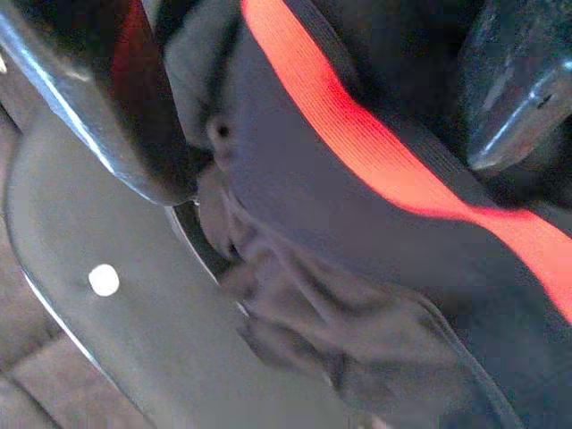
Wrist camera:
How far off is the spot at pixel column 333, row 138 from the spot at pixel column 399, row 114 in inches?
0.8
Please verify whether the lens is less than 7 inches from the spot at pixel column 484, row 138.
yes
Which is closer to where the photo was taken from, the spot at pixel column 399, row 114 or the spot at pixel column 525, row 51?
spot at pixel column 525, row 51
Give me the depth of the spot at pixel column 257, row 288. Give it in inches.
7.5
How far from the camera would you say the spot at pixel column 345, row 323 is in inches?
5.6
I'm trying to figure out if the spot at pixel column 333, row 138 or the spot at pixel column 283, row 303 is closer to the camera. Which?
spot at pixel column 333, row 138
